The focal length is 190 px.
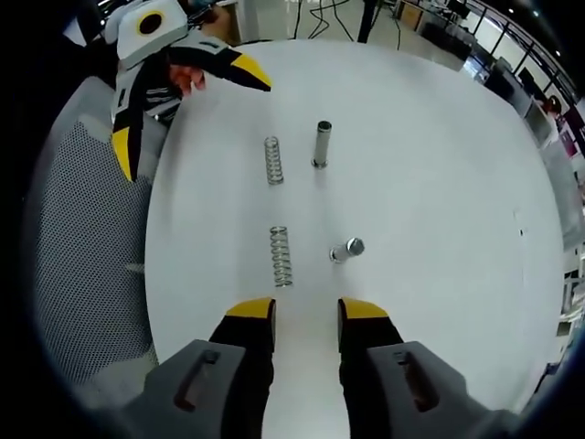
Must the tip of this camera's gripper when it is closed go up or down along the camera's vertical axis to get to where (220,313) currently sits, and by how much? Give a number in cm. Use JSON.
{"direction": "down", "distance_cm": 2.7}

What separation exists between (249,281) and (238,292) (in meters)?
0.015

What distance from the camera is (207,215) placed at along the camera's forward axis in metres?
0.181

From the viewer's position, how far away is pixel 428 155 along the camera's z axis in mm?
204

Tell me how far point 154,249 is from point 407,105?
397 millimetres

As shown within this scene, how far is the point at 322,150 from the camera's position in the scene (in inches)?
6.55

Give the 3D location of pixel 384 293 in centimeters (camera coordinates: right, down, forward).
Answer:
(7.7, 7.0, 15.6)

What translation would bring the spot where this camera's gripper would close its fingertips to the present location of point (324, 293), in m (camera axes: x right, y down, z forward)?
(0.017, 0.004, 0.032)

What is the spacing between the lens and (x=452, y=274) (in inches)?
6.21

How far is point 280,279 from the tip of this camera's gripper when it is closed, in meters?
0.042

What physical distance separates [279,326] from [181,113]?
0.320m

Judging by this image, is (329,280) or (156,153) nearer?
(329,280)

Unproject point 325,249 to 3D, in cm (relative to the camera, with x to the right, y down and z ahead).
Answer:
(2.3, 2.9, 17.0)

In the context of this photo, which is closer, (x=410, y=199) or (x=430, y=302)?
(x=430, y=302)

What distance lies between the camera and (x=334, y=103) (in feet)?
0.743

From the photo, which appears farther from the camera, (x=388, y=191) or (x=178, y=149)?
(x=178, y=149)

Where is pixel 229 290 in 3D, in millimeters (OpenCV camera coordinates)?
(-63, 66, 158)

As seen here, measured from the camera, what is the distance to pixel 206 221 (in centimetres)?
17.9

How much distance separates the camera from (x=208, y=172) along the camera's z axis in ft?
0.643

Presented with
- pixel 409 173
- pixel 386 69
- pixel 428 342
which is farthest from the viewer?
pixel 386 69

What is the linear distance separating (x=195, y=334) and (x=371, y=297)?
0.566ft

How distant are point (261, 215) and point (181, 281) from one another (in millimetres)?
108

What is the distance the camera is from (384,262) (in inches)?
6.50

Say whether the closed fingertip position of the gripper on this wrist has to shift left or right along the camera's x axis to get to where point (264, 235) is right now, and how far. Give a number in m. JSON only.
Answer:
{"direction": "left", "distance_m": 0.036}

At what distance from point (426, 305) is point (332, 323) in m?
0.099

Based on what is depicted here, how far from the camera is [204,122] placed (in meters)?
0.222

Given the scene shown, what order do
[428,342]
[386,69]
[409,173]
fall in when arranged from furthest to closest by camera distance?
[386,69] > [409,173] > [428,342]
